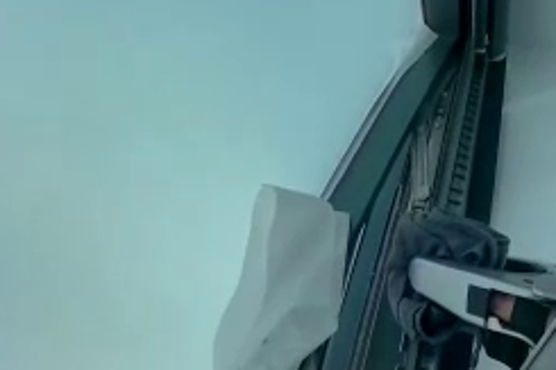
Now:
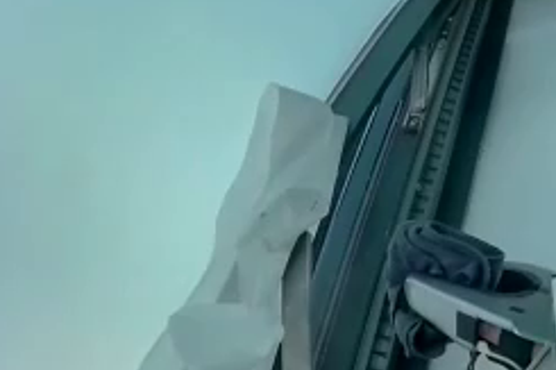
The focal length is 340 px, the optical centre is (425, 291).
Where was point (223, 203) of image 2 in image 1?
[219, 325]
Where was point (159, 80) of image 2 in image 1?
[139, 199]
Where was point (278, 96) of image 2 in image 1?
[274, 199]
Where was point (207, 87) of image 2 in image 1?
[195, 199]
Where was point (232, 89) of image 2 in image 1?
[223, 197]
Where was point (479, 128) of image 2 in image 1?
[484, 214]
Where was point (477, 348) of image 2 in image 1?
moved
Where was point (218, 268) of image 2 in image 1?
out of view
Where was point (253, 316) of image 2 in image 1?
out of view
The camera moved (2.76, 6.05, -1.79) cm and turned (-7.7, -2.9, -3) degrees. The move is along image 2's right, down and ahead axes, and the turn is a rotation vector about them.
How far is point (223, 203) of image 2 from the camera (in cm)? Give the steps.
Match in image 1: (219, 325)
Lens distortion: too large to triangulate
Estimated depth: about 26.1 cm
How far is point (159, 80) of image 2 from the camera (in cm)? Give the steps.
Match in image 1: (139, 199)
Lens distortion: too large to triangulate
Estimated depth: about 17.4 cm
